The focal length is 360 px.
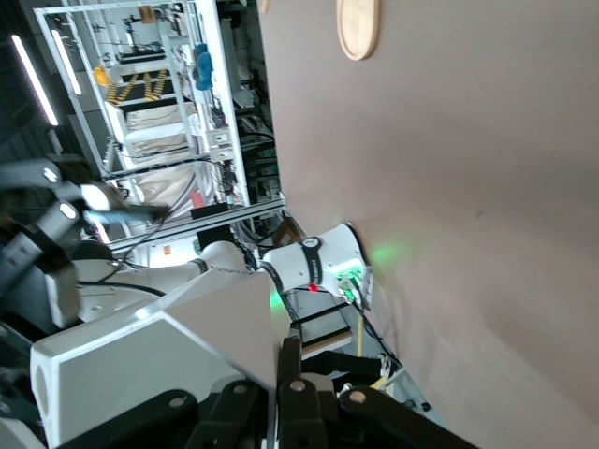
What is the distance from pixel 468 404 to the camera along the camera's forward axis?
626 mm

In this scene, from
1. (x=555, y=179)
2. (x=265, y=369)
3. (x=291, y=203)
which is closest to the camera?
(x=265, y=369)

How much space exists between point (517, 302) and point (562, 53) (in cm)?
29.7

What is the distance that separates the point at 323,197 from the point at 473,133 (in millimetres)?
611

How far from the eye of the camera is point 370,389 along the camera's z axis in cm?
11.2

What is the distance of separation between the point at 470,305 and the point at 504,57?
1.150 feet

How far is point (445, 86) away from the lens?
0.500 meters

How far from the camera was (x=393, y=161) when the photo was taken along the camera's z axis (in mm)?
667

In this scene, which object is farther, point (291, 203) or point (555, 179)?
point (291, 203)

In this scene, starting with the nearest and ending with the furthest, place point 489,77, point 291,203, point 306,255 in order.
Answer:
point 489,77 < point 306,255 < point 291,203

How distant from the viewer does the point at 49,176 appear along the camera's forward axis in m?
0.276

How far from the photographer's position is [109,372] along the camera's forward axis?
17.5 cm

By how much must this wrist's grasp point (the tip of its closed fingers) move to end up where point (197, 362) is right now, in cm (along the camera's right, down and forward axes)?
(-4.2, 0.9, 1.8)

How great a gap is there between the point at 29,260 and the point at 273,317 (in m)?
0.219

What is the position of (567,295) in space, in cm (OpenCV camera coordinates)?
(30.0, 7.8, 40.4)

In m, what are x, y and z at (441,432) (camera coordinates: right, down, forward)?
(0.036, 0.054, 0.094)

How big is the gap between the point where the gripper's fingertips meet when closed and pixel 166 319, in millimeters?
56

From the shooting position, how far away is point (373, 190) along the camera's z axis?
75.7 centimetres

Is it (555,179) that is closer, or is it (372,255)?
(555,179)

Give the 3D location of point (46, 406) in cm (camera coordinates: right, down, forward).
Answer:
(-11.8, 8.4, 16.6)

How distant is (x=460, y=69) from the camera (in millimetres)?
468

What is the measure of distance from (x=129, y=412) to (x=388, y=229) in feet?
2.215

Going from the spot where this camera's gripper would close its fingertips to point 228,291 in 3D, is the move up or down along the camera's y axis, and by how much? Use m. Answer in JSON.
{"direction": "up", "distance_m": 0.027}

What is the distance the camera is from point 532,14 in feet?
1.194

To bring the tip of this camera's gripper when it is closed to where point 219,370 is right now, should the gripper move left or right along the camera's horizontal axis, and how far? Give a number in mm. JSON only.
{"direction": "left", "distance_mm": 29}

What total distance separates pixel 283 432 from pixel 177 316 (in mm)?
98

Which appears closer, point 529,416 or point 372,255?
point 529,416
